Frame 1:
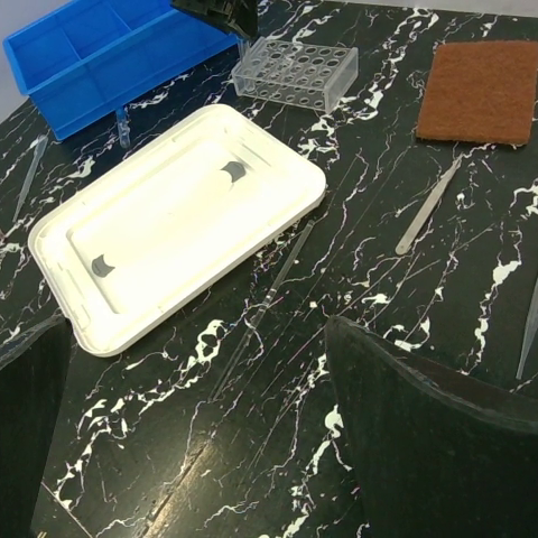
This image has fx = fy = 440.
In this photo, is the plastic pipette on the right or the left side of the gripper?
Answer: right
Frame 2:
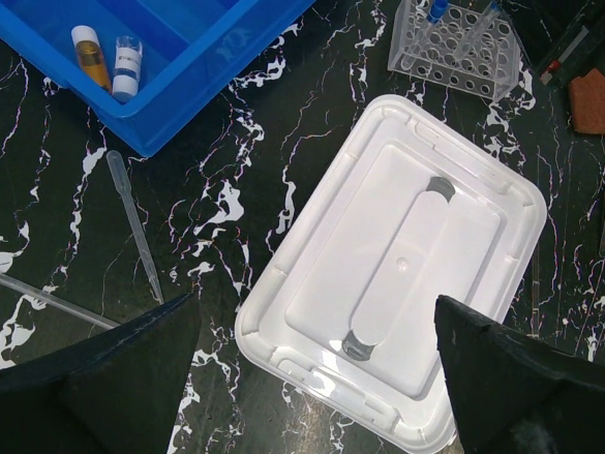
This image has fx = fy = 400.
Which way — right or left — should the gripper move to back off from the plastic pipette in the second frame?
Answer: right
